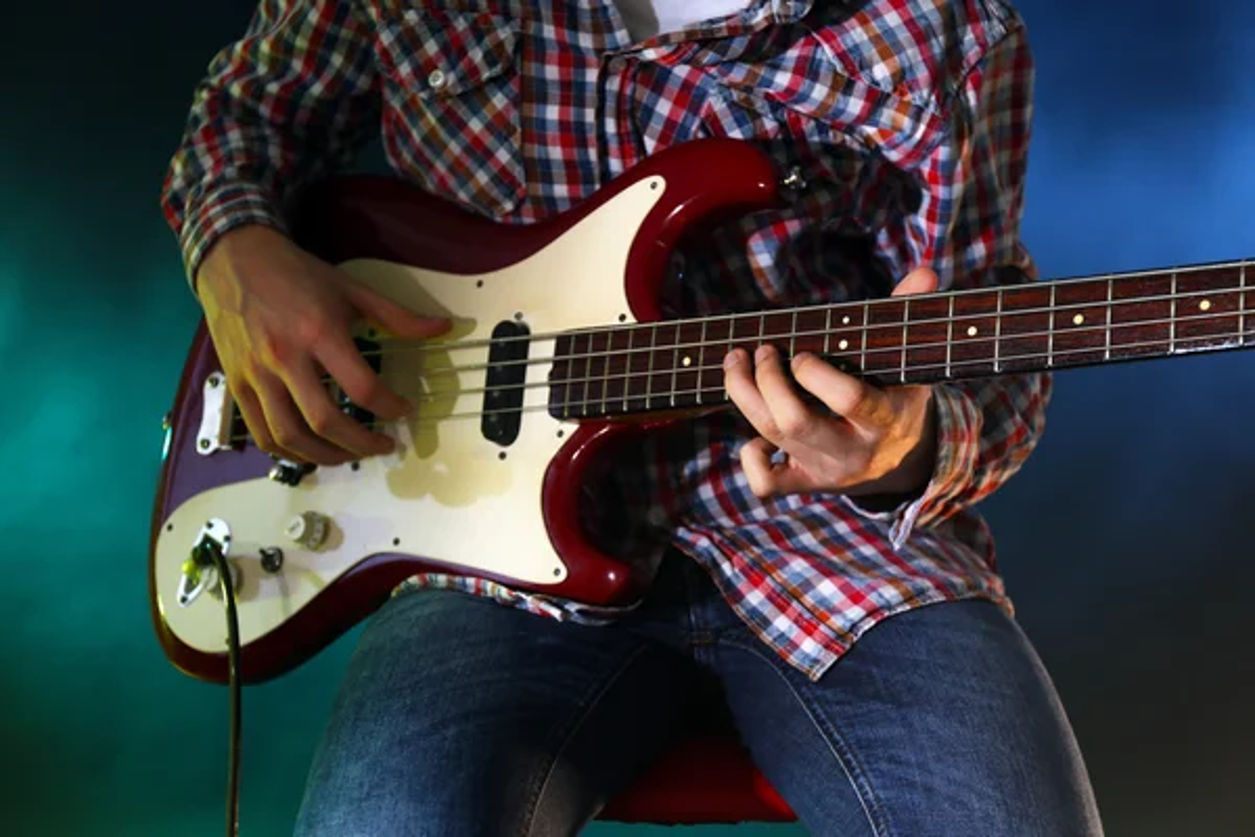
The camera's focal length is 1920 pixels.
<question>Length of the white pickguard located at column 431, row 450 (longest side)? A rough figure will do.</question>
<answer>0.4 metres</answer>
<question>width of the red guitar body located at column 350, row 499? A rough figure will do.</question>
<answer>0.3 metres</answer>
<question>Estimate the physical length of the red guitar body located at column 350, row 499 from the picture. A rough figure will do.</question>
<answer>0.5 metres</answer>
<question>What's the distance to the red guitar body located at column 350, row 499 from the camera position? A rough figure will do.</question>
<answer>1.3 metres</answer>
